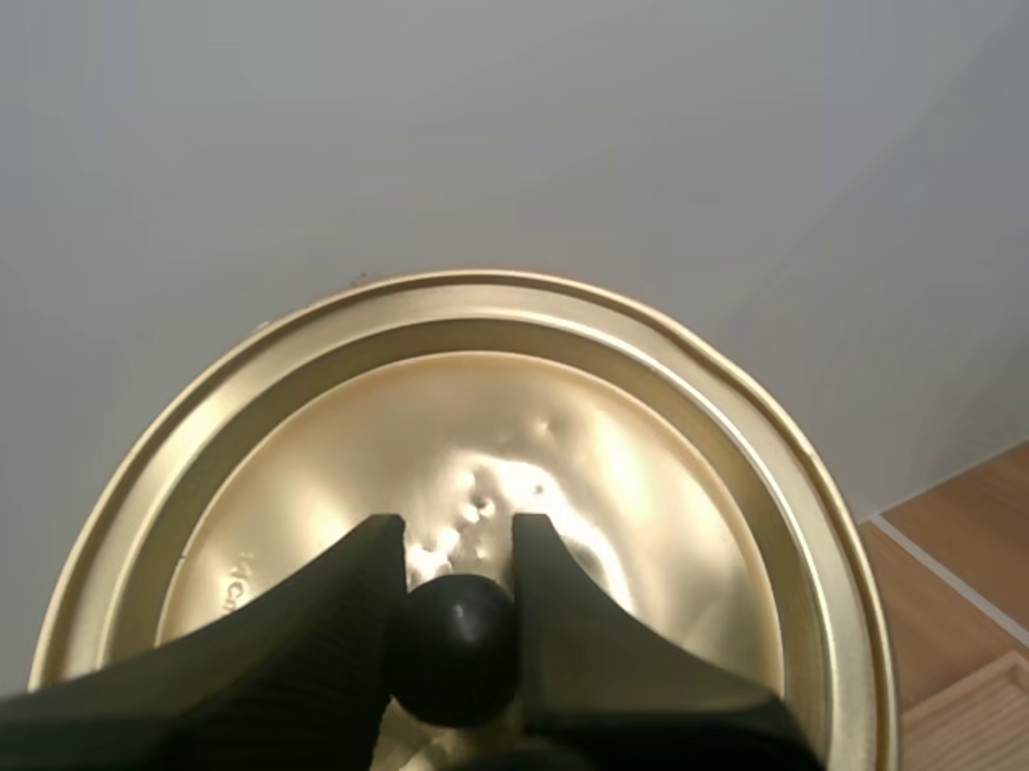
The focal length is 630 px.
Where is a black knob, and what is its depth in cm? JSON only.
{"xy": [454, 651], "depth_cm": 10.7}
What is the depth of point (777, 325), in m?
0.385
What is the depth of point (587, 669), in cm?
6.4
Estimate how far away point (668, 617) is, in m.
0.136
